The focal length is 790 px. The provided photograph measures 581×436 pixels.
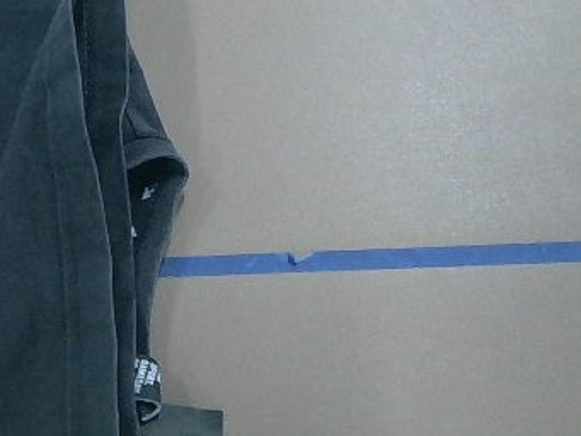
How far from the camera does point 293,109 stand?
0.40 metres

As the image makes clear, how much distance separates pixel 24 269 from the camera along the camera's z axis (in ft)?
1.12

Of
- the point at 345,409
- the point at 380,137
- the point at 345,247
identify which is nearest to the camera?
the point at 345,409

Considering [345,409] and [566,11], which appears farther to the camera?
[566,11]

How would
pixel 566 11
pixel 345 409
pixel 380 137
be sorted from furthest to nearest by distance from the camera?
pixel 566 11 → pixel 380 137 → pixel 345 409

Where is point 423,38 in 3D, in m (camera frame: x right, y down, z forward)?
(0.067, -0.091, 0.412)

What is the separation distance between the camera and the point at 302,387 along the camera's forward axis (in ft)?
1.11

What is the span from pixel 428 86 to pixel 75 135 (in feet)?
0.57

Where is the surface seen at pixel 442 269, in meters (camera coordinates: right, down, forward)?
(0.068, 0.024, 0.359)

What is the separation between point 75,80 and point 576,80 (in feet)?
0.79

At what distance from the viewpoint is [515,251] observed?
0.36 m

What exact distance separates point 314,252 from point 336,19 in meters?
0.13

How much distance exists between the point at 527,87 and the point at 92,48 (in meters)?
0.22

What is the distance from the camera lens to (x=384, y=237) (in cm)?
36.6

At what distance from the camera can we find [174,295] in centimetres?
35.5

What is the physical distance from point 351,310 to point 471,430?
7.1cm

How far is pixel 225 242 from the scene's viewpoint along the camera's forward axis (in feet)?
1.20

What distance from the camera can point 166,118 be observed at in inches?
15.58

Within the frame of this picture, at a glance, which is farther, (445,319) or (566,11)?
(566,11)

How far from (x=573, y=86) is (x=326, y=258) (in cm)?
15.2

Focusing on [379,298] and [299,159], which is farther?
[299,159]

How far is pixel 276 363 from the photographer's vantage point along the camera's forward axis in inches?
13.46

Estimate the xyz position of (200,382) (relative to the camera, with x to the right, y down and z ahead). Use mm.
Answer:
(-39, 72, 338)
